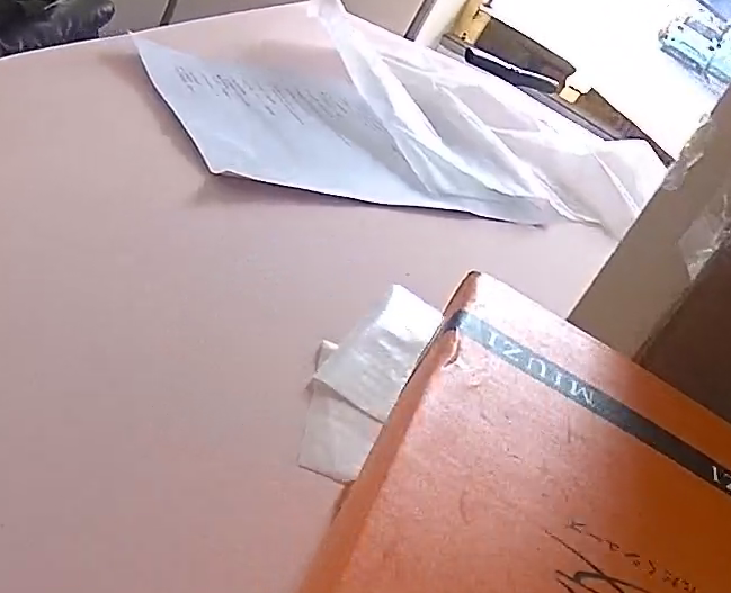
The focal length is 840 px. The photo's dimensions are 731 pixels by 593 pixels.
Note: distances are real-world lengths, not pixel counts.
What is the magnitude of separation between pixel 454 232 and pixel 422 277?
0.277 feet

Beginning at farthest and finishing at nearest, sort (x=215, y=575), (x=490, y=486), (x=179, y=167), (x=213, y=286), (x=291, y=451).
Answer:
(x=179, y=167) > (x=213, y=286) > (x=291, y=451) > (x=215, y=575) > (x=490, y=486)

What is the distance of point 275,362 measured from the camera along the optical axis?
1.217 ft

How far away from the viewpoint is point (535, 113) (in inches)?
36.30

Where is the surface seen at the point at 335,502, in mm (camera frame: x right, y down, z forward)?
(-12, 78, 315)

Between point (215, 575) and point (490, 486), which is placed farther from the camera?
point (215, 575)

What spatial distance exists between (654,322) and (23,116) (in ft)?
1.194

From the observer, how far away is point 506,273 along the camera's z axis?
55.4 cm

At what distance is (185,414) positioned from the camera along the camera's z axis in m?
0.320

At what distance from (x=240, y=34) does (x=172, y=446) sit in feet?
1.733

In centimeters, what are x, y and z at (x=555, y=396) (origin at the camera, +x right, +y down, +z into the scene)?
(5.0, 2.6, 21.6)

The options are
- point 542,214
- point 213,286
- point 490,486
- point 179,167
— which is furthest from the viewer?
point 542,214

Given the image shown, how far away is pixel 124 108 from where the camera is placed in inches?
20.41

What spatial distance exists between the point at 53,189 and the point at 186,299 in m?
0.101

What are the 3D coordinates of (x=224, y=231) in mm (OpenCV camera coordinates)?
(-75, -36, 445)

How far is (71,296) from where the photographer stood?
348 millimetres

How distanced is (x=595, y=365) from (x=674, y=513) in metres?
0.058

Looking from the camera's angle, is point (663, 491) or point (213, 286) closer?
point (663, 491)

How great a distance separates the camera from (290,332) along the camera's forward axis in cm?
39.5

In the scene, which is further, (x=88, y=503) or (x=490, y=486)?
(x=88, y=503)

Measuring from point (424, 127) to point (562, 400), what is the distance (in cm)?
51.2

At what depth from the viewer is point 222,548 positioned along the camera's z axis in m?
0.273

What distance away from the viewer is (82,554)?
0.247m
